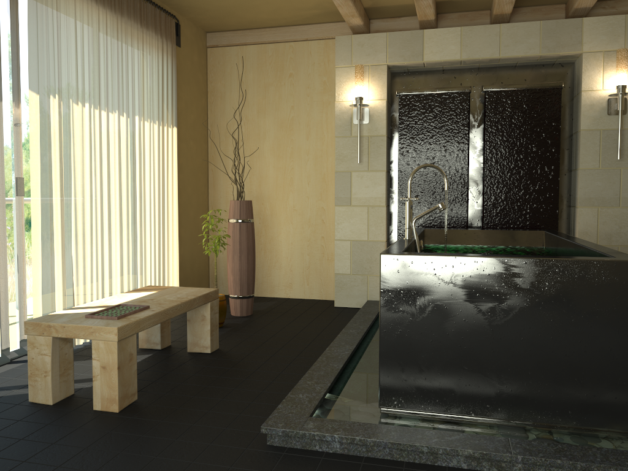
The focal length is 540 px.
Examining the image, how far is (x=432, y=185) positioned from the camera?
4.70m

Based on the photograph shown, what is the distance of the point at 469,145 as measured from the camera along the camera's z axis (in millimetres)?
4676

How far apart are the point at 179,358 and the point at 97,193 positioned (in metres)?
1.30

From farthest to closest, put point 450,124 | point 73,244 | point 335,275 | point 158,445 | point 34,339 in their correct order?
point 335,275
point 450,124
point 73,244
point 34,339
point 158,445

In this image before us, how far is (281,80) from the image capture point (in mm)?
5306

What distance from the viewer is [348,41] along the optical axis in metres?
4.80

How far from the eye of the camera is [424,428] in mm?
2164

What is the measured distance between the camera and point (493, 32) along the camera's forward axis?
4.50 meters

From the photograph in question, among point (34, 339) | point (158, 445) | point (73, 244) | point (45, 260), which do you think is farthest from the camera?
point (73, 244)

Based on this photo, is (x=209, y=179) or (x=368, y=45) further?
(x=209, y=179)

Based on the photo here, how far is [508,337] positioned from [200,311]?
1.95 m

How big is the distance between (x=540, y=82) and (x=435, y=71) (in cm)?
90

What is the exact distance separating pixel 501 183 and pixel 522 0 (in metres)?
1.55

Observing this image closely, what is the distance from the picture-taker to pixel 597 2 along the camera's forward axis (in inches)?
180

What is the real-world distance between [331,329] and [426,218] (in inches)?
53.1

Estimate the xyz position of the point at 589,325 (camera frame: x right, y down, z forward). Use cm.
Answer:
(112, 40, 222)

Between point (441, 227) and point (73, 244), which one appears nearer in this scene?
point (73, 244)

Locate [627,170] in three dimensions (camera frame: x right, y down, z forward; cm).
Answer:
(248, -45, 430)

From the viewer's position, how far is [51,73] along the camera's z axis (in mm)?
3337

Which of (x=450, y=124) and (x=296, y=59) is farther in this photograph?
(x=296, y=59)

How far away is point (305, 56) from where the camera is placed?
17.2ft

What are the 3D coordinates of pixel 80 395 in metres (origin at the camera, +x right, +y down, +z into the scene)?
(-1.18, 0.85, 2.74)

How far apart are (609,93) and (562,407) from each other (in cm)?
302
